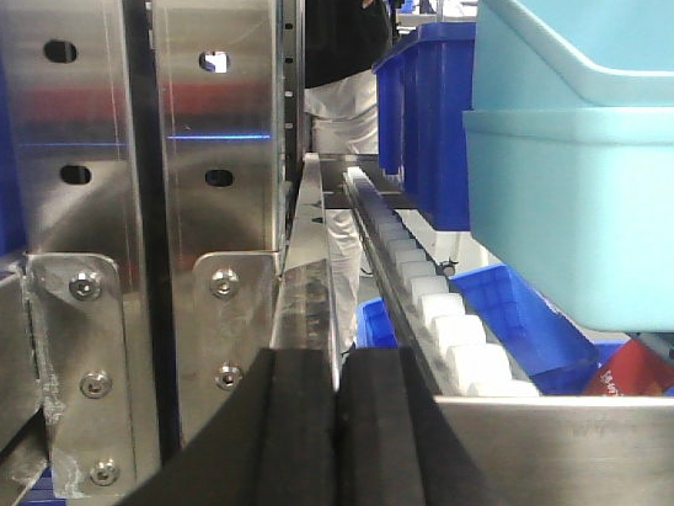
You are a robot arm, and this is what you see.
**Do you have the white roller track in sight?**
Yes.

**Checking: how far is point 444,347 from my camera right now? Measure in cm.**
~28 cm.

